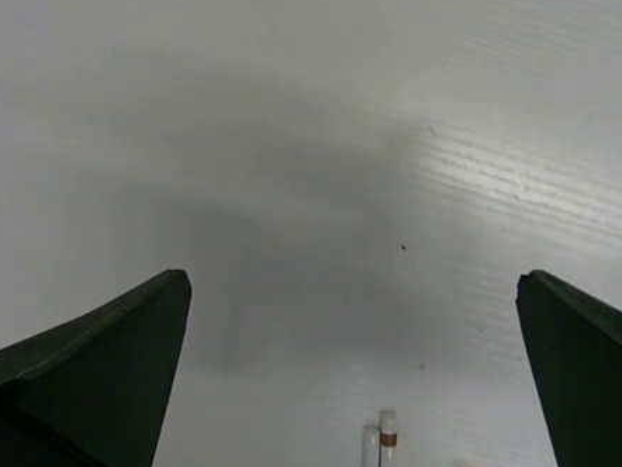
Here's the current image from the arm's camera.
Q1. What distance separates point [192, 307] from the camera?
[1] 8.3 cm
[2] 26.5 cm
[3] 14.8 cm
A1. 2

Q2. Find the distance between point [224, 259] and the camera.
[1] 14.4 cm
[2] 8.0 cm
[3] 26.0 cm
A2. 3

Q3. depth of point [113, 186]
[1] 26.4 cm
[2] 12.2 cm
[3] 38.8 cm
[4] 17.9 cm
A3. 1

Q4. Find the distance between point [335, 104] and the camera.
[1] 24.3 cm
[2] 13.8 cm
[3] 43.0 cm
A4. 1

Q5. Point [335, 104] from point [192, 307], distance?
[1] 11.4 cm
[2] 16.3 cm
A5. 1

